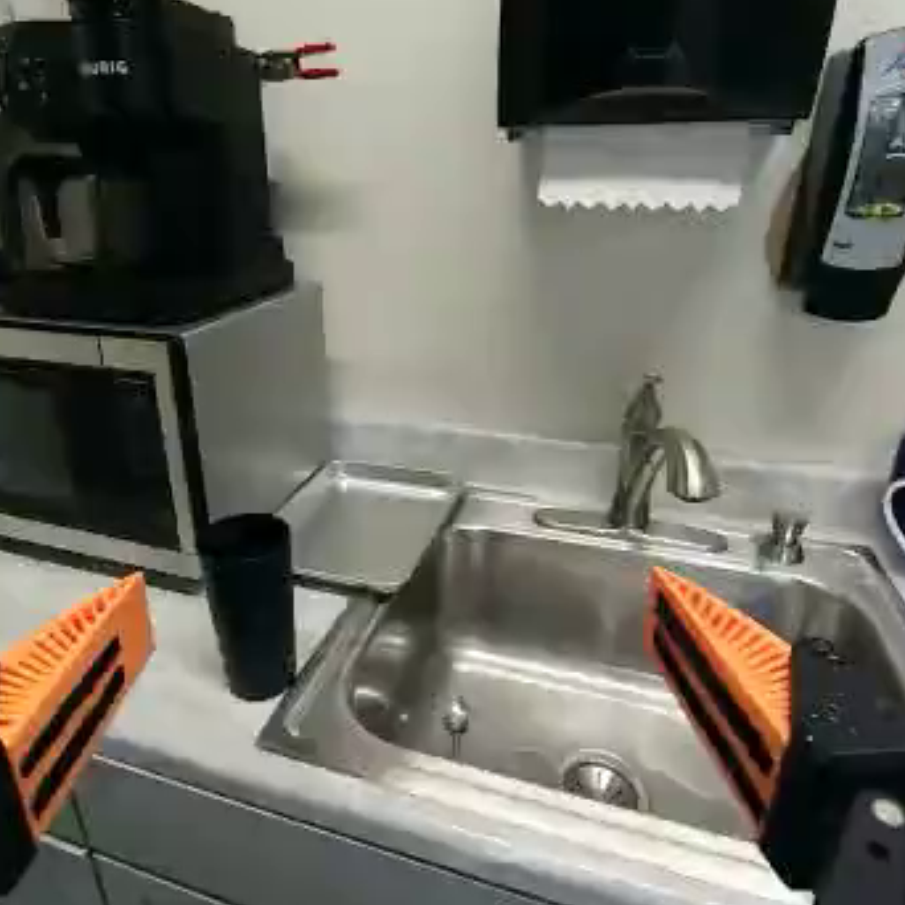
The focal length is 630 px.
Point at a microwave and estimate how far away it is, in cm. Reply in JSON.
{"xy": [83, 437], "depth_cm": 72.8}
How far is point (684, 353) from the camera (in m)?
0.893
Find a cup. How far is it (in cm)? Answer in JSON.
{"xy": [271, 654], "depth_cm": 61.0}
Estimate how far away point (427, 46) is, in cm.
84.7
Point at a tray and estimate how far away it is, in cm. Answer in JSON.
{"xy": [363, 522], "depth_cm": 93.5}
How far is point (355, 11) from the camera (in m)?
0.857
